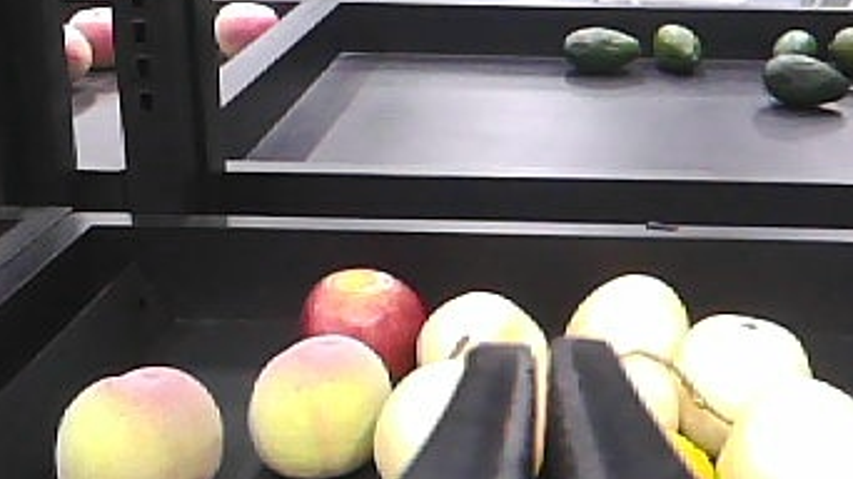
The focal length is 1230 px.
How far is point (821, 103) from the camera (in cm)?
139.2
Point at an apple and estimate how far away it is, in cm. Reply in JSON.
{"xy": [143, 430], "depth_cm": 61.5}
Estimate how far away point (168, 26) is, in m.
0.856
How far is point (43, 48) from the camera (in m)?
0.914
